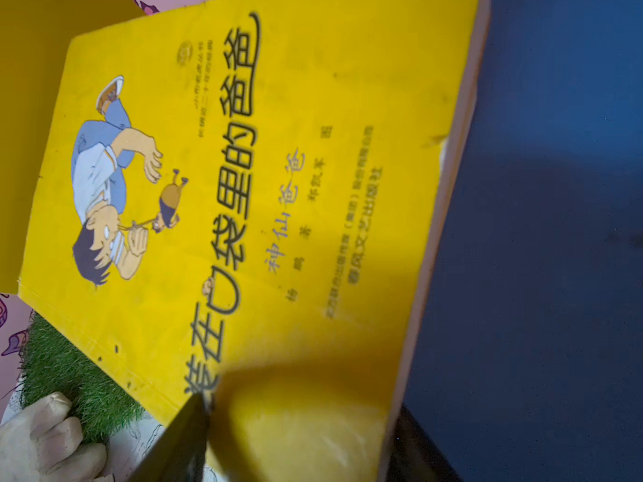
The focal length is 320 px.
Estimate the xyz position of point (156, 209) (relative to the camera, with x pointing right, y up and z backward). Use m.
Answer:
(-0.066, 0.012, -0.119)

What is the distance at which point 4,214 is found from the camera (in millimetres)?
165

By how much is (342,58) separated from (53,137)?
0.615 feet

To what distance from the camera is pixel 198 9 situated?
0.389 ft

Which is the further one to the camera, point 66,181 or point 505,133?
point 66,181

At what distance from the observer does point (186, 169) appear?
0.113 metres

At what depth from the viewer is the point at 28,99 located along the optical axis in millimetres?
166

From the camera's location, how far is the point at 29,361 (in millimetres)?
407

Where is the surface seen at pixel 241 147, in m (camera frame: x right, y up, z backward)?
(-0.027, 0.029, -0.101)

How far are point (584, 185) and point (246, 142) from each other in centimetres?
10.8

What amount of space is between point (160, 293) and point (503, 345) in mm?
118

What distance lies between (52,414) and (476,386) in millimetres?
442

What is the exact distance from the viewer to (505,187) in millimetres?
118

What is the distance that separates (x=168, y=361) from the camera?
10.8 centimetres

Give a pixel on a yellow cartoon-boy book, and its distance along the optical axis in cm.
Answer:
[238, 177], 10.0 cm

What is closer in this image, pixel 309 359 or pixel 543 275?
pixel 309 359

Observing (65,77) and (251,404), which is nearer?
(251,404)

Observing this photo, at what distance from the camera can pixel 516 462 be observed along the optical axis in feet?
0.324
